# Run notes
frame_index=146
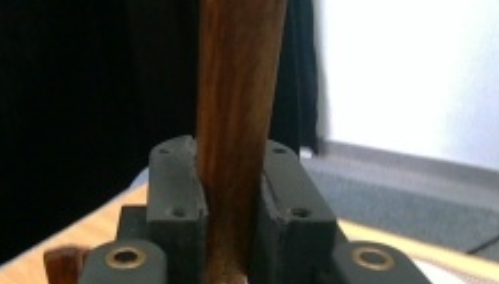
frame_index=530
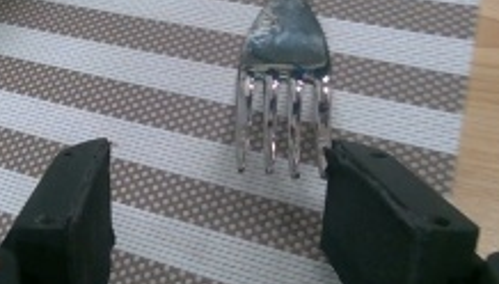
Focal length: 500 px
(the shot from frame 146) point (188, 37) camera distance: 1.69 metres
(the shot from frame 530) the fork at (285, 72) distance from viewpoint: 0.12 metres
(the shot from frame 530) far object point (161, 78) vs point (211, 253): point (161, 78)
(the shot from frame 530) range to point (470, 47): 0.14 metres
